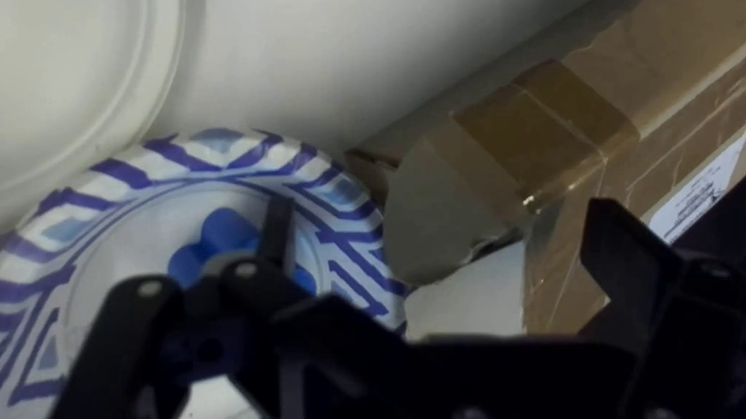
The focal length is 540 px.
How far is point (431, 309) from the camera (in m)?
0.193
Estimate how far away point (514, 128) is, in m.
0.178
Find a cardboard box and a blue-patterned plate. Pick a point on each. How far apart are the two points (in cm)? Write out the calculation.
Cardboard box: pixel (639, 120), depth ~ 18.3 cm
Blue-patterned plate: pixel (165, 206), depth ~ 20.0 cm
Gap across the image ~ 17.0 cm
Depth gap = 20.0 - 18.3 = 1.7 cm
Straight-line distance = sqrt(gap across the image**2 + depth gap**2) = sqrt(17.0**2 + 1.7**2) = 17.1 cm
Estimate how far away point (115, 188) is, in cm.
16.2
